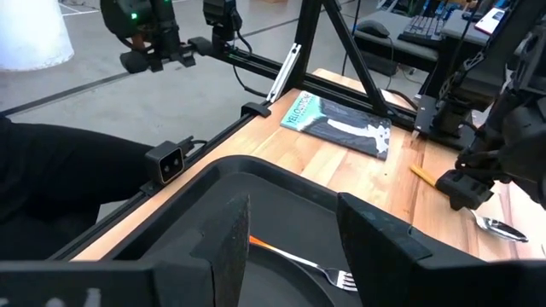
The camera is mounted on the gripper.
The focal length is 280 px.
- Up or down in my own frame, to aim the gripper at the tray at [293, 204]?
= down
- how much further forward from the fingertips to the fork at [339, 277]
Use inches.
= 6.2
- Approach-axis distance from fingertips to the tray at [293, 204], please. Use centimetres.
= 25.7
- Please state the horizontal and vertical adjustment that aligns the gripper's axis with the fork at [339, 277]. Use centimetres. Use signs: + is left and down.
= [-7.0, 19.3]
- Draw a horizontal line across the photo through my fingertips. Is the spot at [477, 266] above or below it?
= below
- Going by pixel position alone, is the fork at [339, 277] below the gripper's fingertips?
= yes
